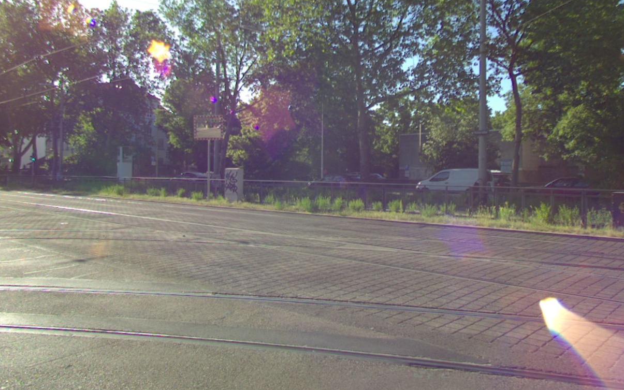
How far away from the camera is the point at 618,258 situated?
350 inches

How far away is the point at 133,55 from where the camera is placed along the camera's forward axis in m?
48.4

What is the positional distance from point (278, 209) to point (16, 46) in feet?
143

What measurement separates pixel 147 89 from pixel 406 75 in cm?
3234

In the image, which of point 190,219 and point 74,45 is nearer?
point 190,219

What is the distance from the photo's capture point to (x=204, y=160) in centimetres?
7422

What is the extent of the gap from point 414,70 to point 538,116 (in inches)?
462

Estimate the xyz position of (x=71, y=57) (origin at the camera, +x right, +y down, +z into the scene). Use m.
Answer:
(-21.99, -12.22, 45.78)

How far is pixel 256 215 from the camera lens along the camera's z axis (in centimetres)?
1698

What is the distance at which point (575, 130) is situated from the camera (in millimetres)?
35486

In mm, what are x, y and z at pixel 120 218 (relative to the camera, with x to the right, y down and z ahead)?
(-5899, 694, 15912)

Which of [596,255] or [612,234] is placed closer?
[596,255]

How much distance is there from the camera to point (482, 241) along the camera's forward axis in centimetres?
1069

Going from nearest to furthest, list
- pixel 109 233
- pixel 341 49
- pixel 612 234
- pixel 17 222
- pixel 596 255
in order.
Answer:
1. pixel 596 255
2. pixel 612 234
3. pixel 109 233
4. pixel 17 222
5. pixel 341 49

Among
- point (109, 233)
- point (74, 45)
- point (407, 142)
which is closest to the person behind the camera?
point (109, 233)

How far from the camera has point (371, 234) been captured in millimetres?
11901

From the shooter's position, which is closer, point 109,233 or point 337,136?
point 109,233

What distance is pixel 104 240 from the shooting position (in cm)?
1066

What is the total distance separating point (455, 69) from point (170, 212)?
18.6 metres

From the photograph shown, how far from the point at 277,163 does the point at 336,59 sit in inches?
299

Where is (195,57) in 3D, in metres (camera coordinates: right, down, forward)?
(-8.47, -9.69, 36.74)

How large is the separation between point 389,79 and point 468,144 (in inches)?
630

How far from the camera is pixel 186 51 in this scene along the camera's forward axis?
3676cm
